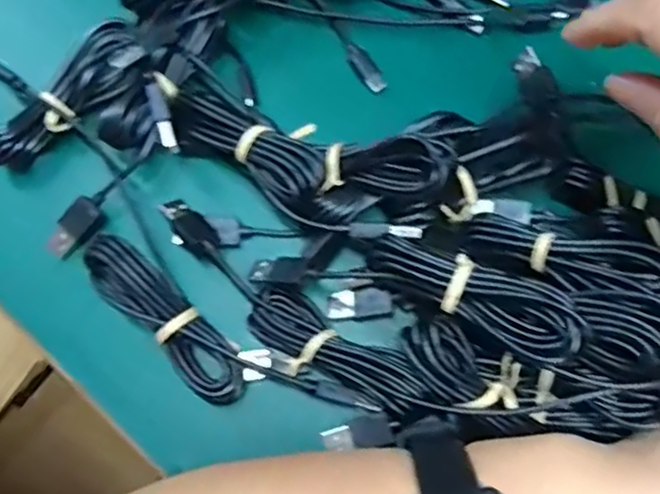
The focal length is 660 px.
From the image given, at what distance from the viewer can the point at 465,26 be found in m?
0.345

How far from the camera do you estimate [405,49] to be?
13.83 inches

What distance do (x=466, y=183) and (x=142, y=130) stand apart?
0.155 meters

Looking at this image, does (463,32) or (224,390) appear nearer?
(224,390)

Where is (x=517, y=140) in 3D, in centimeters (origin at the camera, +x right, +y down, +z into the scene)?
(8.8, -5.0, 31.1)

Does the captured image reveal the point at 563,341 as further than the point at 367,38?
No

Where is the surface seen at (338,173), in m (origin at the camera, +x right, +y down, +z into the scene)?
(0.004, -0.033, 0.301)

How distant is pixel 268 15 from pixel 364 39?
0.169ft

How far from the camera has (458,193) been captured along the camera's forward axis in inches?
12.20

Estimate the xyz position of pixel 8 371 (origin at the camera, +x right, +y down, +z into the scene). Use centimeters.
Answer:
(-17.5, 6.8, 35.9)

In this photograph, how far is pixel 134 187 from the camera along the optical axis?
322 millimetres

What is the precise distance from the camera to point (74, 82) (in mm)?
325

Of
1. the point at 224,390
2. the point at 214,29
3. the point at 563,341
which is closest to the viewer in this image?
the point at 563,341

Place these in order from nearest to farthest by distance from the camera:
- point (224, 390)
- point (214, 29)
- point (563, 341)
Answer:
point (563, 341) → point (224, 390) → point (214, 29)

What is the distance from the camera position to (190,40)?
31.5 cm

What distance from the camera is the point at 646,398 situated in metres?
0.267

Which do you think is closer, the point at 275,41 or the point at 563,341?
the point at 563,341

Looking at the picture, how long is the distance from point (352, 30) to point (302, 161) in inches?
3.76

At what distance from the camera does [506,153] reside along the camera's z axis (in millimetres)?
311

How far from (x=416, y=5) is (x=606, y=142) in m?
0.118

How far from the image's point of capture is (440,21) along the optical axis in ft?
1.133

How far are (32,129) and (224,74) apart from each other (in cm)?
9.8

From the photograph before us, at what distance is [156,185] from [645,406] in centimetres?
24.1
